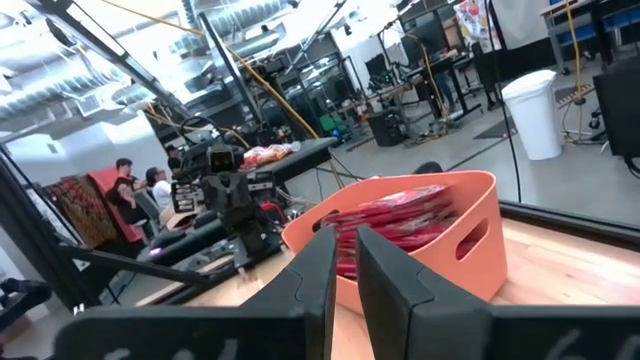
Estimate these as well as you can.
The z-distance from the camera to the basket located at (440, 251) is twenty-nine centimetres.
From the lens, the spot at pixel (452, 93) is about four hundred thirty-two centimetres away.
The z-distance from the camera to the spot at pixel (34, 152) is three hundred eighty-five centimetres.
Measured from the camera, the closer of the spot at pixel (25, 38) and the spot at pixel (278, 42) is the spot at pixel (25, 38).
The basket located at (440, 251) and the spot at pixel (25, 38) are four hundred eighty-eight centimetres apart.
